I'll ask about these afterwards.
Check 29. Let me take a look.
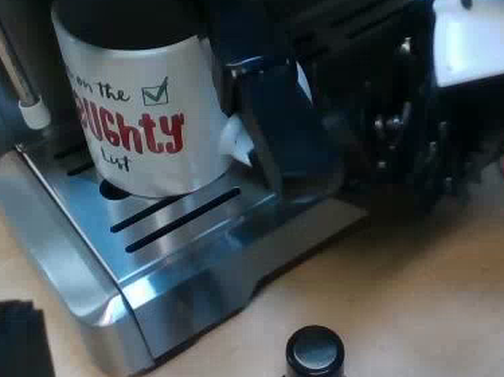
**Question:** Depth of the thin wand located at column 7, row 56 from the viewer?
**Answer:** 0.384 m

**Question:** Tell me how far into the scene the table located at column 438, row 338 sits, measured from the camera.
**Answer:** 0.414 m

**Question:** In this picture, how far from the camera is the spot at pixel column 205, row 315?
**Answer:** 0.399 m

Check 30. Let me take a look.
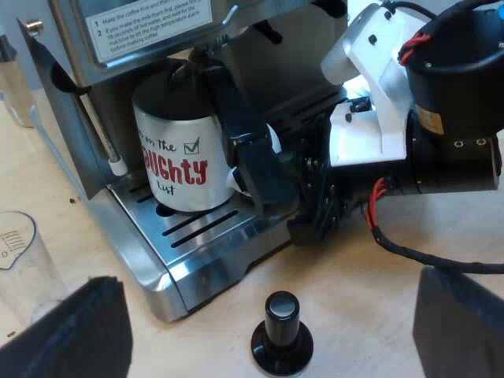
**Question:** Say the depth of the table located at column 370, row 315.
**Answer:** 0.404 m

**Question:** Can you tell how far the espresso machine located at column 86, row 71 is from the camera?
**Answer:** 0.245 m

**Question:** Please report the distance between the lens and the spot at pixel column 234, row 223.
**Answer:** 0.401 m

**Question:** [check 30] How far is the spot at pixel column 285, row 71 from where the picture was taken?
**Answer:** 0.481 m

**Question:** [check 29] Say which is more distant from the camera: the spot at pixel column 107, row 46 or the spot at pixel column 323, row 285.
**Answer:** The spot at pixel column 323, row 285

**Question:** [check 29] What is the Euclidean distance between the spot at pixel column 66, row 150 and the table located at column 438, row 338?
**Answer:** 0.216 m

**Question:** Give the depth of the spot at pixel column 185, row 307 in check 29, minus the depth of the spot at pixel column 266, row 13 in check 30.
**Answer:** 0.098 m

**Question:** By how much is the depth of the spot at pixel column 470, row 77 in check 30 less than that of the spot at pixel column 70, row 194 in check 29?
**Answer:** 0.161 m

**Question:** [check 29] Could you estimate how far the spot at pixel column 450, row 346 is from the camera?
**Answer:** 0.411 m

